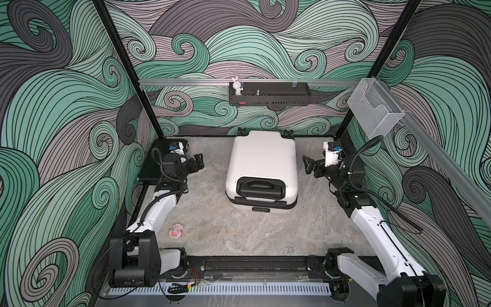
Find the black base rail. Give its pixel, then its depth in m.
(210, 266), 0.762 m
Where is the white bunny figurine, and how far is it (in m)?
(236, 84), 0.894 m
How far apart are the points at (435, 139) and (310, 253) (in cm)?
63.0
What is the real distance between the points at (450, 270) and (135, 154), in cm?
135.3
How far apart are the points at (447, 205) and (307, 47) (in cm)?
79.5
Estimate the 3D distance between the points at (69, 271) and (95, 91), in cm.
63.4
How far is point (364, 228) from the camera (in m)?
0.506
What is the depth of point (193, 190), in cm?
98.0
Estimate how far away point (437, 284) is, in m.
0.373
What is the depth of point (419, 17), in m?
0.713
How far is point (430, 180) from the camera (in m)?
0.668
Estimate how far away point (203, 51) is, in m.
0.872
